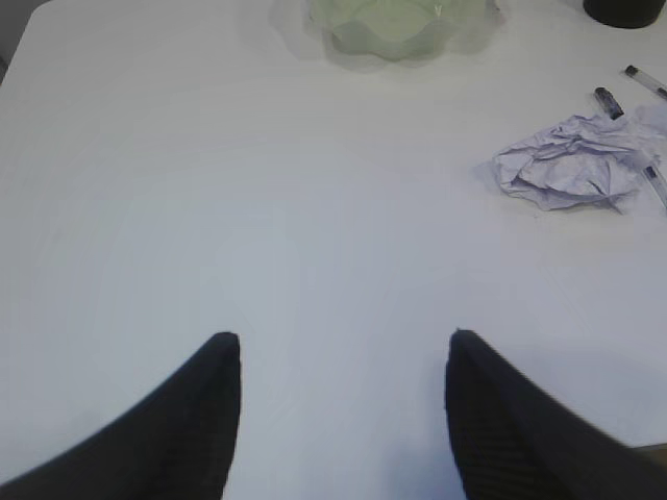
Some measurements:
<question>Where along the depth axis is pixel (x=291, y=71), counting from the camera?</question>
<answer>52.4 cm</answer>
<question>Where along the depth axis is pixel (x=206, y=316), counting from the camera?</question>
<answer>36.7 cm</answer>
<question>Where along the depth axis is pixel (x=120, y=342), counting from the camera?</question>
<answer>35.7 cm</answer>
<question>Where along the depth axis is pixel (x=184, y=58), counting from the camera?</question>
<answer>54.0 cm</answer>
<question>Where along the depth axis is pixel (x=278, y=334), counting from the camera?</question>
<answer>35.7 cm</answer>
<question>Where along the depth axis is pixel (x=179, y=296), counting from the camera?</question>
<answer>37.6 cm</answer>
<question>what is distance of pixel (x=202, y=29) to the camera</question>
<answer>57.0 cm</answer>
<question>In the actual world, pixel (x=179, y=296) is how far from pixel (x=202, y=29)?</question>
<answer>33.5 cm</answer>
